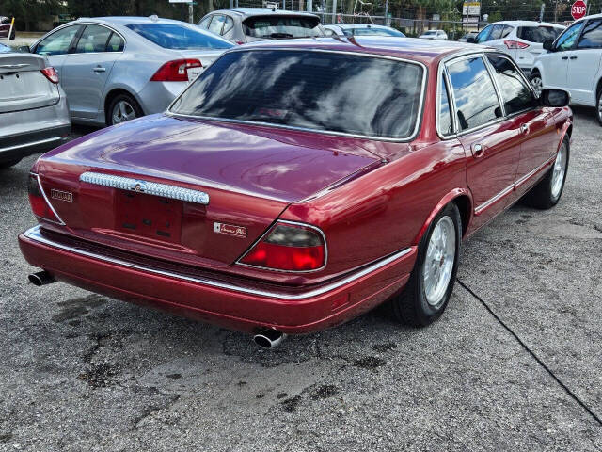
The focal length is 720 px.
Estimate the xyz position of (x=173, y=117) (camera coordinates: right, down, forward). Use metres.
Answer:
(-0.72, -0.62, 4.09)

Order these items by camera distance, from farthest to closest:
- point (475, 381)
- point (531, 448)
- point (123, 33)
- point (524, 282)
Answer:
1. point (123, 33)
2. point (524, 282)
3. point (475, 381)
4. point (531, 448)

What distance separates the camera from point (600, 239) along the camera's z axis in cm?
562

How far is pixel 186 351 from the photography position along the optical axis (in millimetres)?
3572

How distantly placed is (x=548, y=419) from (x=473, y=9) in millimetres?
36636

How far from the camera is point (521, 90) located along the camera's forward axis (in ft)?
17.9

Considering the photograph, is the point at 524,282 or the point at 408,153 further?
the point at 524,282

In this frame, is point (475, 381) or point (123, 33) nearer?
point (475, 381)

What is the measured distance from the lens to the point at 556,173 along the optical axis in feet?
21.4

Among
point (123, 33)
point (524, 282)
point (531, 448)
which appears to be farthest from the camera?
point (123, 33)

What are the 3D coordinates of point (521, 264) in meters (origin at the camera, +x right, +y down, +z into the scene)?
(1.53, 0.26, 5.01)

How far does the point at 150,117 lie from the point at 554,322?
2.58m

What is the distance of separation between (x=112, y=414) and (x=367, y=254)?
126 centimetres

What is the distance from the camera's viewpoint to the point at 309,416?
301cm

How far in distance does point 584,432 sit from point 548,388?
0.36m

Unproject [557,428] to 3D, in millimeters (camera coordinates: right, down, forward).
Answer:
(1060, 839, 2986)

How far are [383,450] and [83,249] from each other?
1.59 m

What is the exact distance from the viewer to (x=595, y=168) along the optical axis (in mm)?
8375

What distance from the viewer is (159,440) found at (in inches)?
111

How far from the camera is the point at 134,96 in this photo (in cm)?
809

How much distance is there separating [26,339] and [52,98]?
3465mm

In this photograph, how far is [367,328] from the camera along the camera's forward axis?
12.8 ft
